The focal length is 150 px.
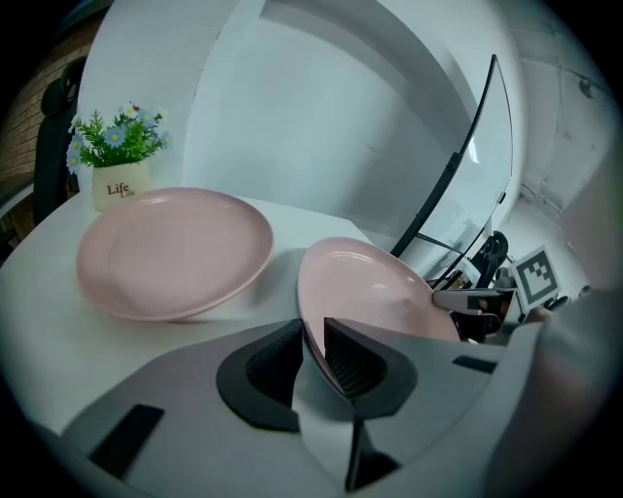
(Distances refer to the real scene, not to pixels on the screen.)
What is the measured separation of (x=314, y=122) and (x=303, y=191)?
261mm

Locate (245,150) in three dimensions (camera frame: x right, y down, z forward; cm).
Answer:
(-22.6, -32.3, 40.4)

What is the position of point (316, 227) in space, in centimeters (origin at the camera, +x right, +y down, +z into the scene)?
(0.6, -5.3, 36.5)

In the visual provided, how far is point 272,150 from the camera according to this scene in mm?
433

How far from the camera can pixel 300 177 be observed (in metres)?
0.527

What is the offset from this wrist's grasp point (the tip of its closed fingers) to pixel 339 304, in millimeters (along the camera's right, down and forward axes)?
(19, 9, 42)

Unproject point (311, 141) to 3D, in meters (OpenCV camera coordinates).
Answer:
(-0.012, -0.380, 0.453)

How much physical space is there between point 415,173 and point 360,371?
3.098 feet

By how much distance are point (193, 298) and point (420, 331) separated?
28.0 cm

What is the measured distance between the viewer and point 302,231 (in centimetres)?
32.2

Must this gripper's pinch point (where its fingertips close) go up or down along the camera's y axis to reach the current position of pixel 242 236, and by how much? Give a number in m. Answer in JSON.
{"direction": "up", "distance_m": 0.071}

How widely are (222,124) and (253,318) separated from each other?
540 mm

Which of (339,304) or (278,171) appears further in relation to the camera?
(278,171)

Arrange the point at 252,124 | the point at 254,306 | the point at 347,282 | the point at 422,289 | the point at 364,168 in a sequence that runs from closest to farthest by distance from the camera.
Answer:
the point at 254,306, the point at 347,282, the point at 422,289, the point at 252,124, the point at 364,168

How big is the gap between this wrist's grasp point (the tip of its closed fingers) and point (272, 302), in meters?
0.080

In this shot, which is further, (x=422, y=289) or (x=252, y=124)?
(x=252, y=124)

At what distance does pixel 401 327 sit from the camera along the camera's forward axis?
0.164 meters

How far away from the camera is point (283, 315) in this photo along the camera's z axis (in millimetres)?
154

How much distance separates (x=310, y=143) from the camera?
0.457 meters

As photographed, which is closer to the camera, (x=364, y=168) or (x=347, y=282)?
(x=347, y=282)

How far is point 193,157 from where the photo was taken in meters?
0.339

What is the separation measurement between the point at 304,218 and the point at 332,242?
209 mm

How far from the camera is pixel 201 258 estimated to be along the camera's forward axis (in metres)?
0.162

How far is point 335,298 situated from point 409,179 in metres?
0.855

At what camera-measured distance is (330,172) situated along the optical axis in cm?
55.1

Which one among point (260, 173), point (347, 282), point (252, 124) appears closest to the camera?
point (347, 282)

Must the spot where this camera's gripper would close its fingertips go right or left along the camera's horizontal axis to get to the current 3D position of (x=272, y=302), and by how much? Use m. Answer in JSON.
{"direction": "left", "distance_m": 0.058}
